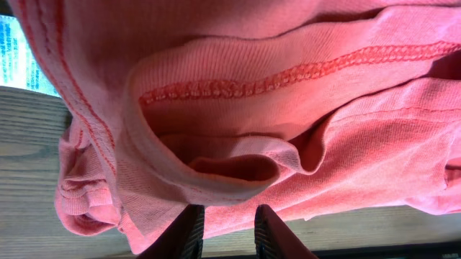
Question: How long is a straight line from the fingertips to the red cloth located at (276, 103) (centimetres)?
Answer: It measures 4.9 centimetres.

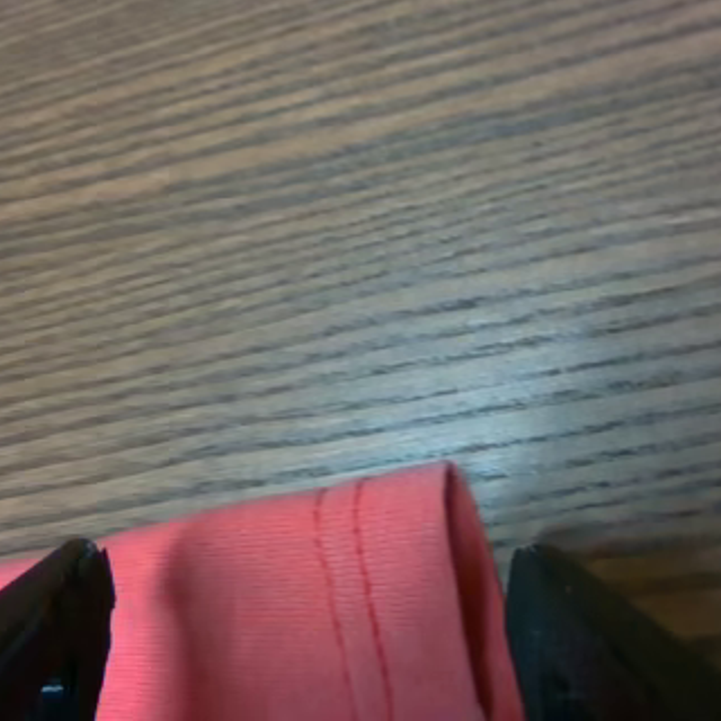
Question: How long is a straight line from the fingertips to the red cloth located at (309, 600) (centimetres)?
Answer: It measures 2.3 centimetres.

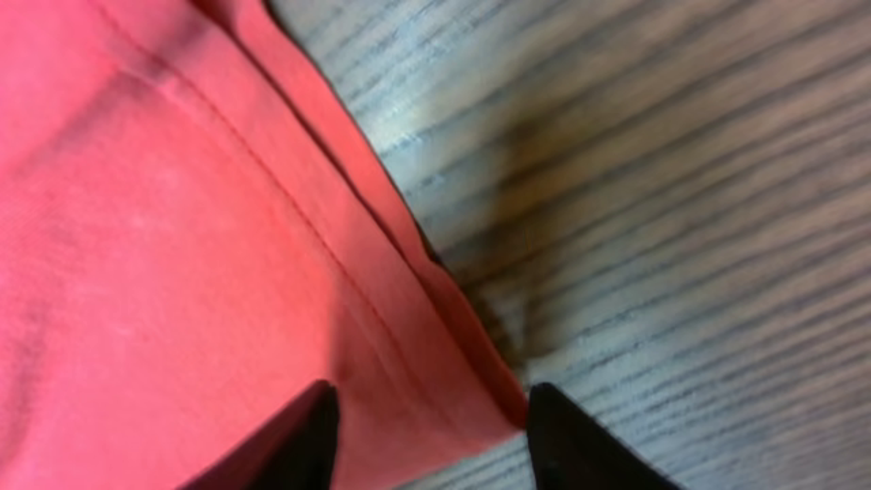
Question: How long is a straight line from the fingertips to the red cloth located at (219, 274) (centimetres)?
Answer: It measures 5.9 centimetres.

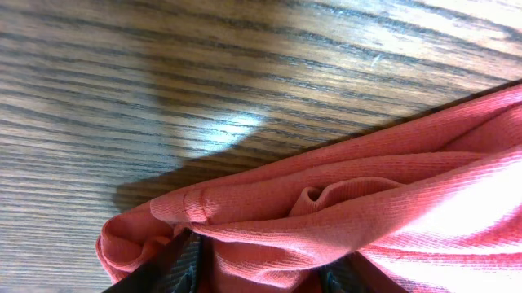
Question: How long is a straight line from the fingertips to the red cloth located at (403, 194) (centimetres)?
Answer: It measures 5.3 centimetres.

